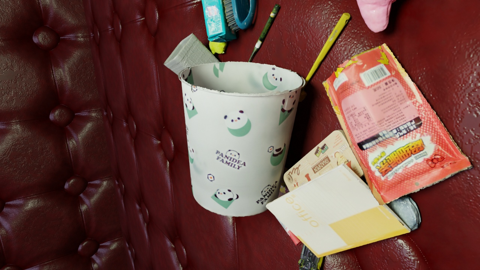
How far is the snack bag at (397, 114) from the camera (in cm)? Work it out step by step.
Opposite edges: (362, 52), (426, 187)
True span ≈ 21.5 cm
Apparent span = √((426 - 362)² + (187 - 52)²) = 149 px
Focal length ≈ 340 px
Distance from the camera = focal length · true span / apparent span = 340 · 21.5 / 149 = 49.1 cm
